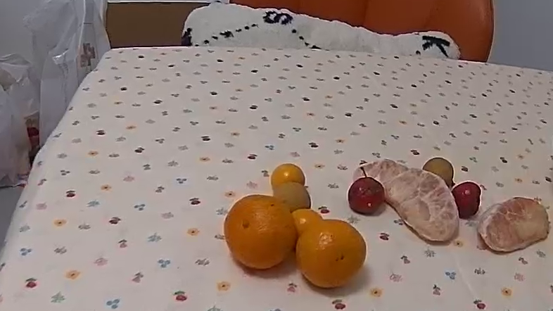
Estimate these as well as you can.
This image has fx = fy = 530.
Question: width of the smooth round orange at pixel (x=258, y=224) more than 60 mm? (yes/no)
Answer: No.

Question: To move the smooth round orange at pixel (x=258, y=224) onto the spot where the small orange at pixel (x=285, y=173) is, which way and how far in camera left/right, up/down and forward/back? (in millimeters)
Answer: right by 16, up by 31, forward by 67

